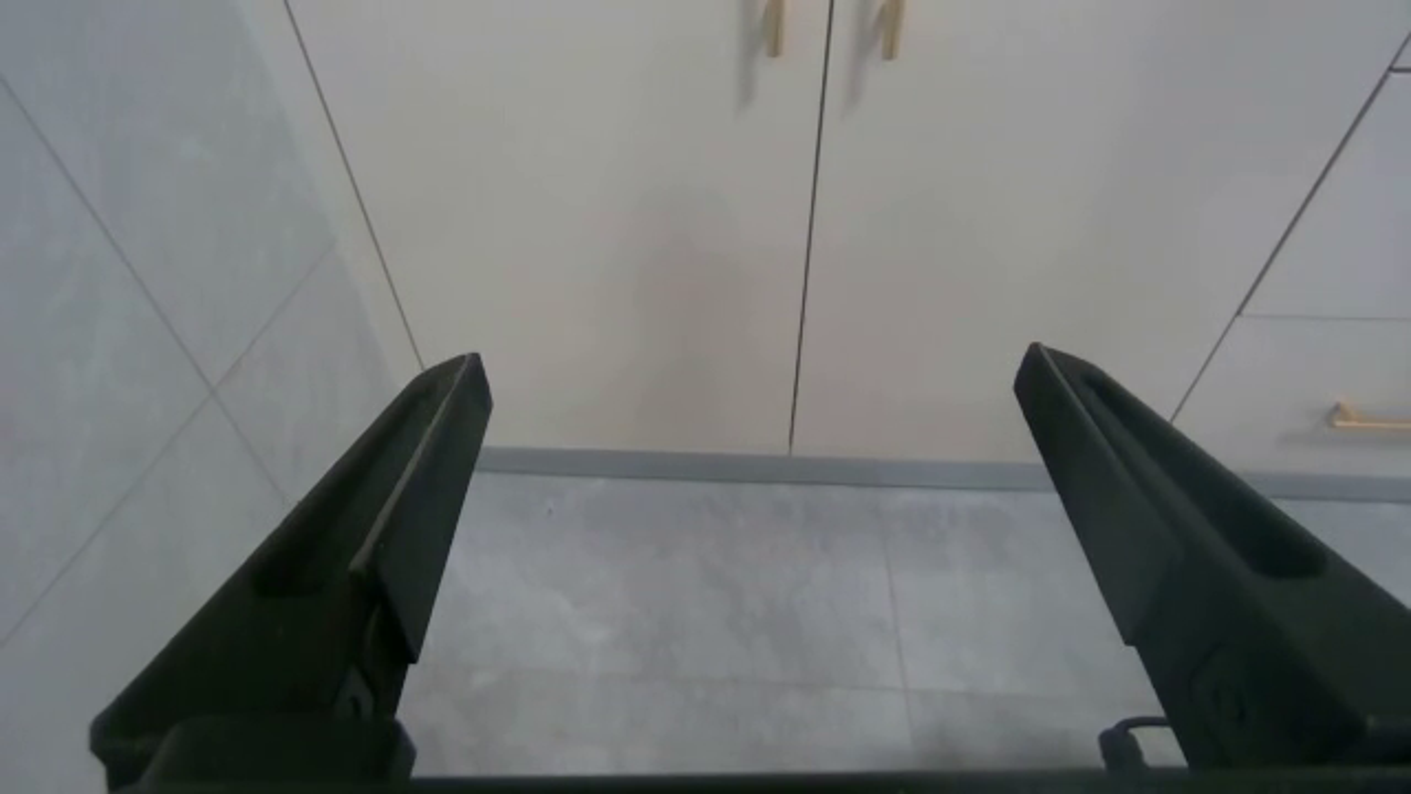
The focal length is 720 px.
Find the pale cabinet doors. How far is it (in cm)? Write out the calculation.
Location: (640, 223)
Edge pixels: (373, 226), (803, 226)
Size in pixels = 803 - 373 = 430 px
Real size ~ 40.1 cm
Depth = focal length * real size / size in pixels = 720 * 40.1 / 430 = 67.1 cm
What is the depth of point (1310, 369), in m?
0.770
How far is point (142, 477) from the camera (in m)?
0.471
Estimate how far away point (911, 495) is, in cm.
96.8
